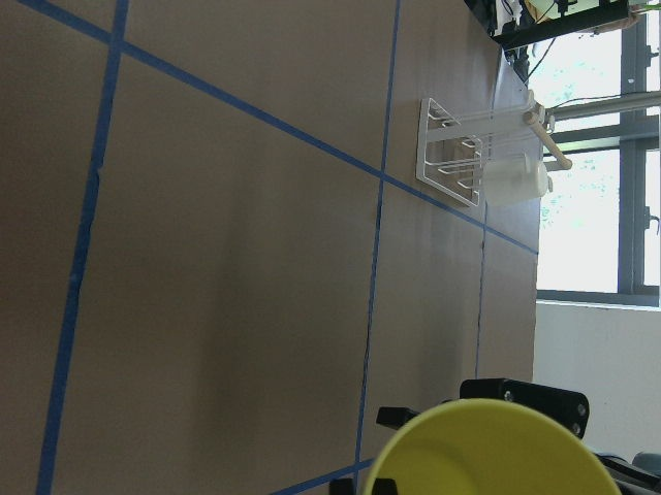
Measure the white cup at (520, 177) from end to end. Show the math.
Actual size ≈ 9.5 cm
Edges: (483, 185), (546, 172)
Size in pixels = √((546 − 483)² + (185 − 172)²) = 64 px
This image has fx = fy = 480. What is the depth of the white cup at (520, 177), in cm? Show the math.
Depth = focal length × actual size / size in pixels = 480 × 9.5 / 64 = 71.2 cm
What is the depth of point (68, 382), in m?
0.348
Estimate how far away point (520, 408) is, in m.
0.207
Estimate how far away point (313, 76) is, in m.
0.561
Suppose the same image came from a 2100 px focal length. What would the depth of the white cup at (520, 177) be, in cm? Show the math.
Depth = focal length × actual size / size in pixels = 2100 × 9.5 / 64 = 311.7 cm
